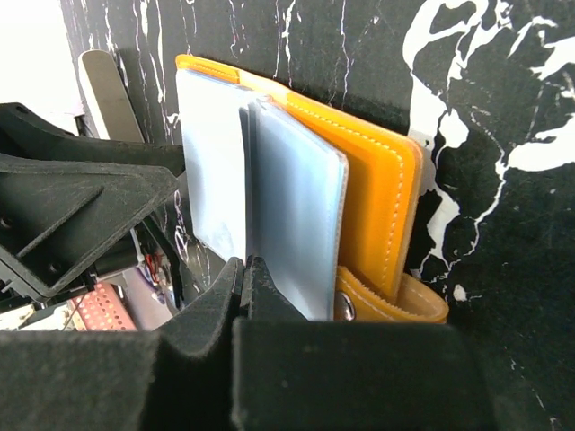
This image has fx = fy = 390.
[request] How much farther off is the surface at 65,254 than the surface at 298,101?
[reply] 0.055 metres
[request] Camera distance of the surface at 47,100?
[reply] 0.581 metres
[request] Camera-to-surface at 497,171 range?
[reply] 0.089 metres
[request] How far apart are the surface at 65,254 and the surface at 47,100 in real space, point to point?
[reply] 0.517 metres
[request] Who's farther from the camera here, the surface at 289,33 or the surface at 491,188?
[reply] the surface at 289,33
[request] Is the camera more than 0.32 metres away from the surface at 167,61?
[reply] no
